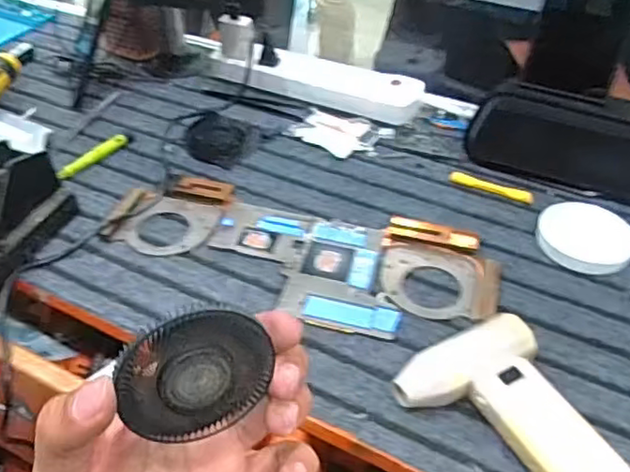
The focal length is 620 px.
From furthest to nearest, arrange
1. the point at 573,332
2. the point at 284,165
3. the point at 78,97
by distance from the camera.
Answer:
the point at 78,97 > the point at 284,165 > the point at 573,332

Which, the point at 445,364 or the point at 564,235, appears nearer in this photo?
the point at 445,364

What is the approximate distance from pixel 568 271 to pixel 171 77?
536mm

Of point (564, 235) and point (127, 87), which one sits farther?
point (127, 87)

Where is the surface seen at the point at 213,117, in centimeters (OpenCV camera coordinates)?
(-11.6, -13.5, 70.8)

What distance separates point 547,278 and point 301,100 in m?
0.359

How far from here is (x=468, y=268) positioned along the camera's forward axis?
1.795ft

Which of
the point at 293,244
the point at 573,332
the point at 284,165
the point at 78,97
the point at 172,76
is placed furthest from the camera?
the point at 172,76

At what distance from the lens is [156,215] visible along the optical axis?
0.593 meters

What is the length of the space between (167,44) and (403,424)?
0.582 metres

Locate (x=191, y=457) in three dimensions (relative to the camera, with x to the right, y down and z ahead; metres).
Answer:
(-0.055, 0.098, 0.274)

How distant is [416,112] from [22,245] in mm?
450

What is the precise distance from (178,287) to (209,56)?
40.9cm

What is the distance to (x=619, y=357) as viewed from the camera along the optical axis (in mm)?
494

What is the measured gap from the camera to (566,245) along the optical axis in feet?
1.862

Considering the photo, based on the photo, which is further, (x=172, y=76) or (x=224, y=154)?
(x=172, y=76)

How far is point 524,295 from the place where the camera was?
1.727ft

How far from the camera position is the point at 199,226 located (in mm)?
584

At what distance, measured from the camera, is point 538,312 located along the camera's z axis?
0.515 m

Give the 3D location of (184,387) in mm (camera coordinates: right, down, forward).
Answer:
(-48, 55, 226)

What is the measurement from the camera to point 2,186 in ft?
1.693

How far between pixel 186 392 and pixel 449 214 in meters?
0.421

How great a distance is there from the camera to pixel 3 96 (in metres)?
0.738
